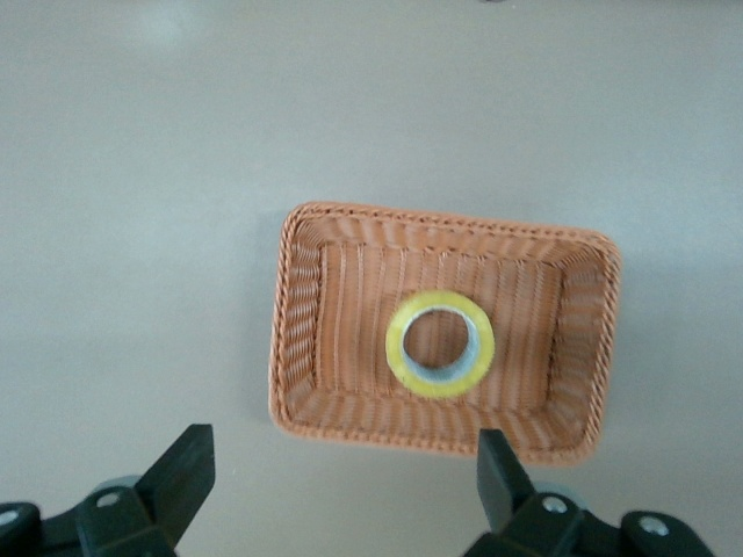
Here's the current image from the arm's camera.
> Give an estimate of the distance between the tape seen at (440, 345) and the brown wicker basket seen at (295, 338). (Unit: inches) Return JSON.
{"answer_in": 6.5}
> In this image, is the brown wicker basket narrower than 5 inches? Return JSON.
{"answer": false}
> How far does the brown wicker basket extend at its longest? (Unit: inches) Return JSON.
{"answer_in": 13.7}
